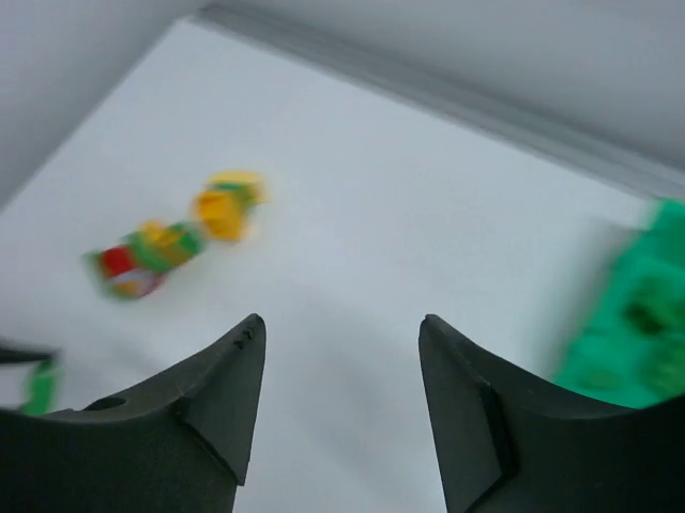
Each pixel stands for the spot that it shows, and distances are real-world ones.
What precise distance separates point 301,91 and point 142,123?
241mm

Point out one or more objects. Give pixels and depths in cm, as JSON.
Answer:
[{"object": "green bin", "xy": [632, 331], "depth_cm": 36.0}]

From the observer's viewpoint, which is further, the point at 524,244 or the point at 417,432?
the point at 524,244

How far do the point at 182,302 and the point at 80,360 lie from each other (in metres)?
0.136

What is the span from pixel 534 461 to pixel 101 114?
74.2cm

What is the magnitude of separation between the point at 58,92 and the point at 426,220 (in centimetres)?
60.0

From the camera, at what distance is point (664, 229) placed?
31.5 centimetres

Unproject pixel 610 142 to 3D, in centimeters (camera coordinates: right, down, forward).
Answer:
(28.4, -12.6, 45.0)

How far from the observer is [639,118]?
0.408 m

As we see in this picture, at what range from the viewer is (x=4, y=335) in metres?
0.515

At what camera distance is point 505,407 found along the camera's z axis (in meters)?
0.071

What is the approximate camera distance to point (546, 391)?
8.0cm

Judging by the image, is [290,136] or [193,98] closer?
[290,136]

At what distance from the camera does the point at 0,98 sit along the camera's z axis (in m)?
0.587

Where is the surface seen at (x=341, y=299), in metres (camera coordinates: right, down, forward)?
(-0.006, 0.042, 0.434)

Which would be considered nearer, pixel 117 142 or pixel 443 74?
pixel 443 74

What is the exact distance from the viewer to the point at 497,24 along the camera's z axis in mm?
415

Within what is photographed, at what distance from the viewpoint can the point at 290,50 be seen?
59.5 centimetres
